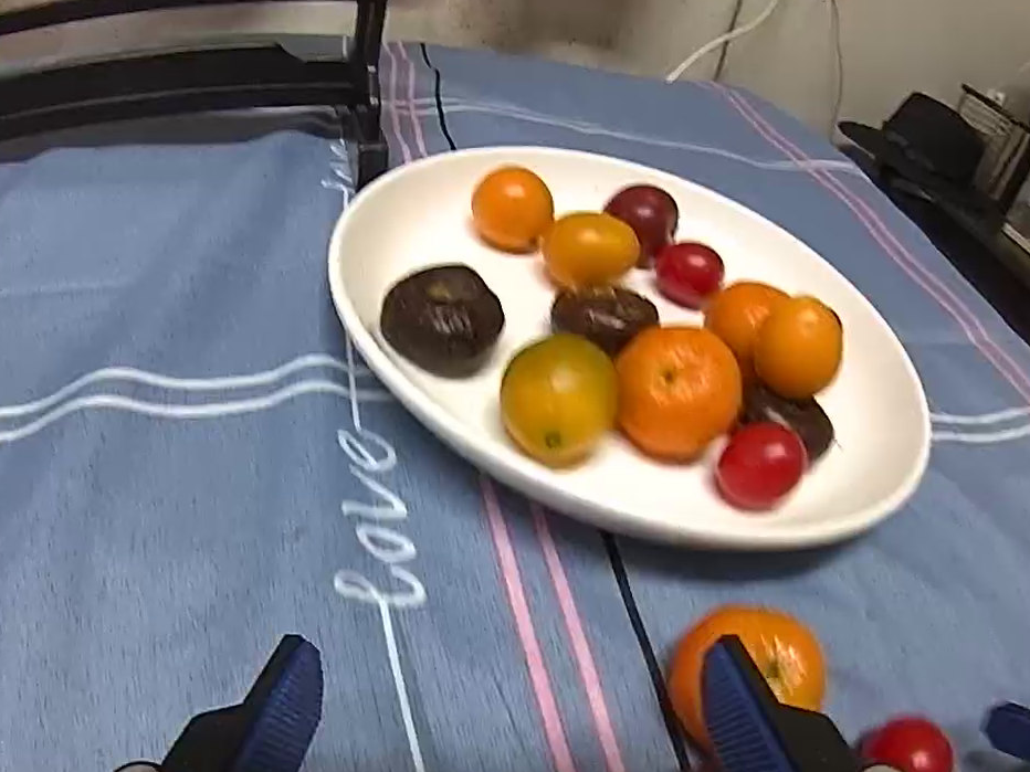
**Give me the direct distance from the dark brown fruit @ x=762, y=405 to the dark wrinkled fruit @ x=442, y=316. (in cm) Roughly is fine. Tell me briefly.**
Just about 12 centimeters.

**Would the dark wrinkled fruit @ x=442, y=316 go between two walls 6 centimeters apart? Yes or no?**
Yes

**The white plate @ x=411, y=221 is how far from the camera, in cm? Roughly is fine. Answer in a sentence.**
It's about 28 centimeters away.

